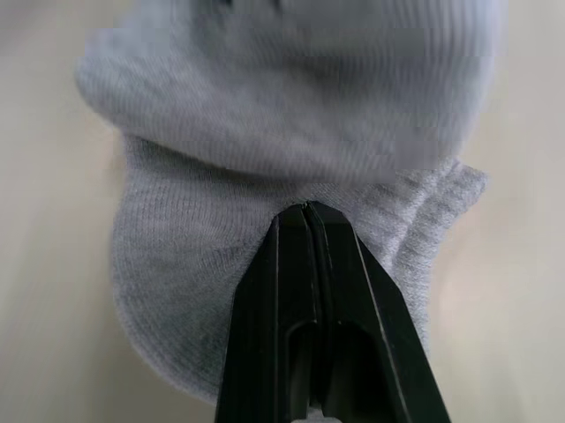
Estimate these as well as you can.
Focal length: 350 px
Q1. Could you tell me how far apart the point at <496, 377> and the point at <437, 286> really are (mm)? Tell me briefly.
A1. About 29 mm.

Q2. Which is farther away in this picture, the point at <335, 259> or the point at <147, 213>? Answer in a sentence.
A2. It would be the point at <147, 213>.

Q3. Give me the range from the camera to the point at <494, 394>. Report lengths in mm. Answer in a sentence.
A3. The camera is 90 mm from the point at <494, 394>.

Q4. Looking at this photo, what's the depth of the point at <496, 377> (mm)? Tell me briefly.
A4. Maybe 91 mm.

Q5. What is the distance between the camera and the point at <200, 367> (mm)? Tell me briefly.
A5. 73 mm, roughly.

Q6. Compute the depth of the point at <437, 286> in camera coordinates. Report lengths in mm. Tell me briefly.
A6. About 93 mm.

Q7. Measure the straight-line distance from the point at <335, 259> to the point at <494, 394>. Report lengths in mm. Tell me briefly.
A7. roughly 65 mm

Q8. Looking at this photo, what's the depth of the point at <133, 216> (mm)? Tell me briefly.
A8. About 87 mm.

